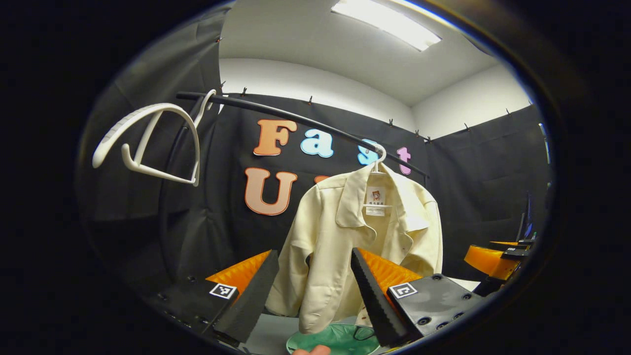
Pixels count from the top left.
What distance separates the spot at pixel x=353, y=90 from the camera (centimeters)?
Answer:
The range from the camera to the spot at pixel x=353, y=90 is 177.2 cm.
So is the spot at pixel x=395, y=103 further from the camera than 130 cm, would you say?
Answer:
yes
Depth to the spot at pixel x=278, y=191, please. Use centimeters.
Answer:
The distance between the lens and the spot at pixel x=278, y=191 is 84.2 cm.
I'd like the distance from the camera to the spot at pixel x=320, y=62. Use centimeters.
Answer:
The estimated depth of the spot at pixel x=320, y=62 from the camera is 159.2 cm.
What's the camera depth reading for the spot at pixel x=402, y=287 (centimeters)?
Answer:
Along the camera's viewing axis, the spot at pixel x=402, y=287 is 6.2 cm out.
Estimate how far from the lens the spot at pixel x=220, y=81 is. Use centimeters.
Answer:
The camera depth at the spot at pixel x=220, y=81 is 71.0 cm.
